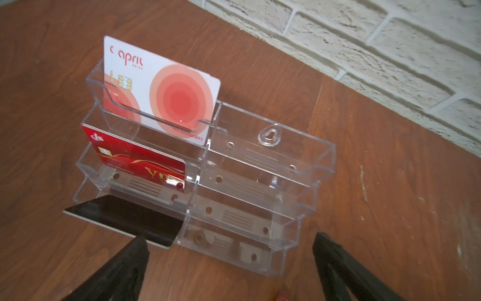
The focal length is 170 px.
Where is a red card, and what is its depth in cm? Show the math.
Pixel: (122, 154)
Opposite edges: (91, 142), (185, 177)
Span in pixels = √((185 - 91)² + (177 - 142)²) = 100 px
Physical span ≈ 8.6 cm
Distance = focal length × physical span / span in pixels = 170 × 8.6 / 100 = 14.6 cm
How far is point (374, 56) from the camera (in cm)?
29.8
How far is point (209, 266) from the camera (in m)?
0.173
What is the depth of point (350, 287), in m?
0.070
